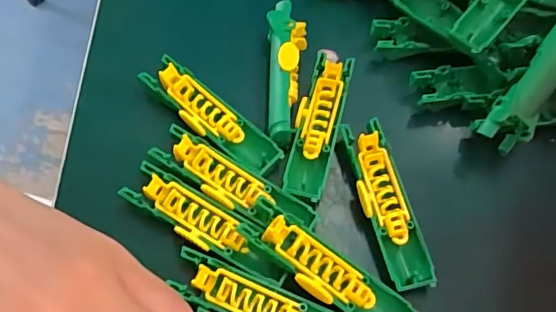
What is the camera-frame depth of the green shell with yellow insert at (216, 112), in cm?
23.0
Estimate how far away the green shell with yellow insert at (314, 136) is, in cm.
23.1
